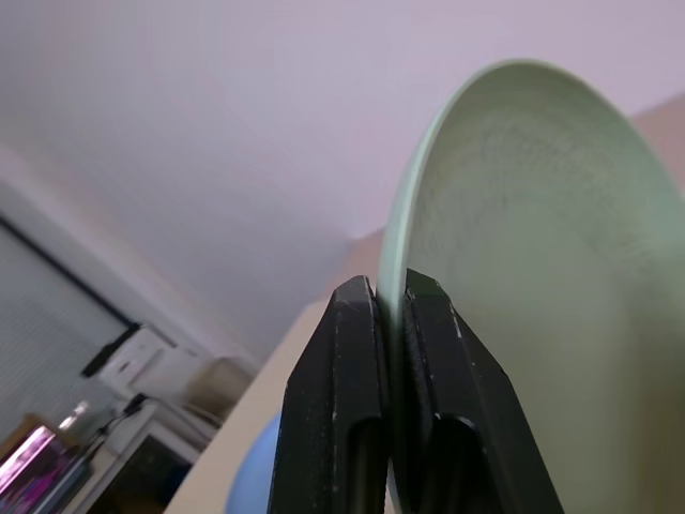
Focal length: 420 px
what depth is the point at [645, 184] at 18.0 centimeters.
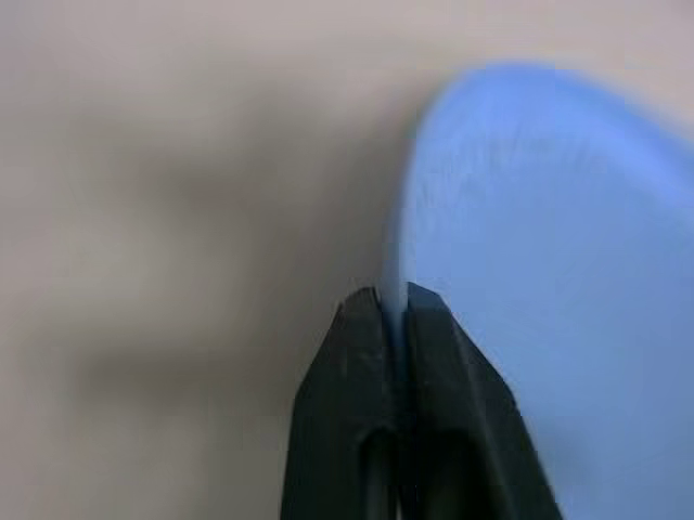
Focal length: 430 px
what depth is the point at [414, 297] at 8.1 centimeters.
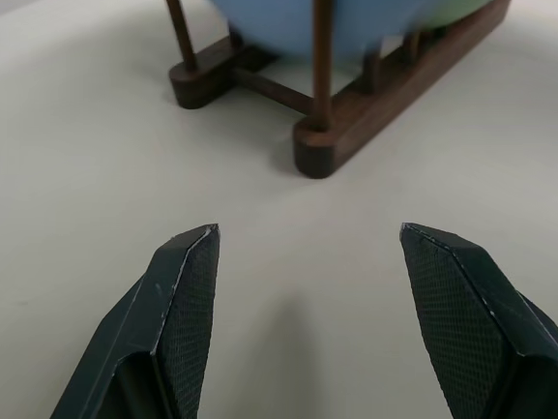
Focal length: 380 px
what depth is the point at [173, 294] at 6.7 centimeters.
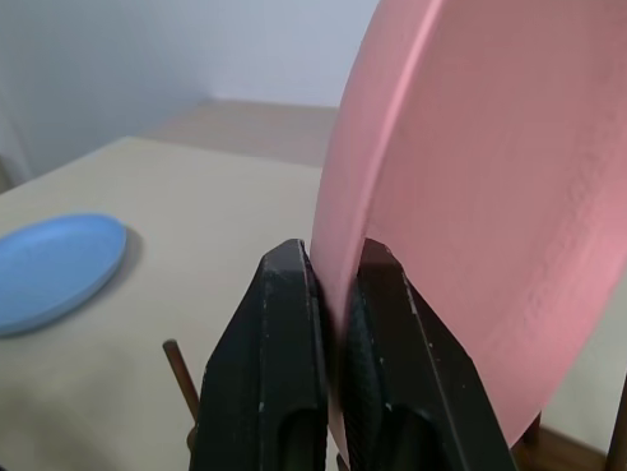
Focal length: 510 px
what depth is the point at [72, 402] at 35.4 centimeters.
